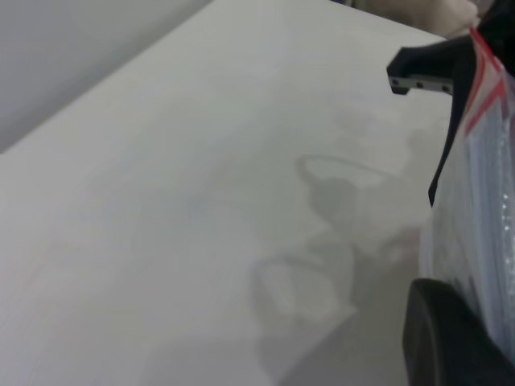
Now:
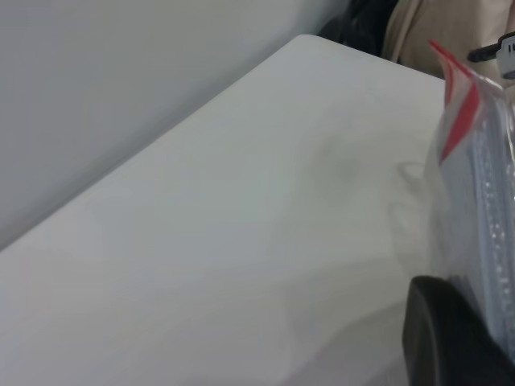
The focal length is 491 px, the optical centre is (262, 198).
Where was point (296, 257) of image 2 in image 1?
[252, 222]
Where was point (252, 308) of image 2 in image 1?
[203, 279]
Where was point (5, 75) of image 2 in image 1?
out of view
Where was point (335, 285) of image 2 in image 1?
[293, 249]
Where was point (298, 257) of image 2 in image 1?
[254, 222]
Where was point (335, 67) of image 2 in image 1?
[292, 17]
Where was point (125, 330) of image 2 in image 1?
[60, 314]
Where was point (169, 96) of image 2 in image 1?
[109, 55]
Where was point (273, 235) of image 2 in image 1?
[226, 200]
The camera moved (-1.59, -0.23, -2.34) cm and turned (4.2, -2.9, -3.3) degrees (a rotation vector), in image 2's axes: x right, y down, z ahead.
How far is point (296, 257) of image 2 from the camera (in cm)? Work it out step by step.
In image 1: (252, 222)
Lens distortion: small
Corrected for the turn = (252, 222) rotated by (-4.2, 2.9, 3.3) degrees = (274, 258)
Shift in x = 274 - 296 = -22 px
Pixels from centre = 274 - 262 = 12 px
Depth = (focal length × move right - pixels from centre × move ahead) / shift = (491 × (-1.59) - 12 × (-2.34)) / (-22) = (-780.69 - (-28.08)) / (-22) = -752.61 / (-22) = 34.2 cm
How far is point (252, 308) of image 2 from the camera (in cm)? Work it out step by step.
In image 1: (203, 279)
Lens distortion: small
Corrected for the turn = (203, 279) rotated by (-4.2, 2.9, 3.3) degrees = (222, 313)
Shift in x = 222 - 252 = -30 px
Pixels from centre = 222 - 262 = -40 px
Depth = (focal length × move right - pixels from centre × move ahead) / shift = (491 × (-1.59) - (-40) × (-2.34)) / (-30) = (-780.69 - 93.6) / (-30) = -874.29 / (-30) = 29.1 cm
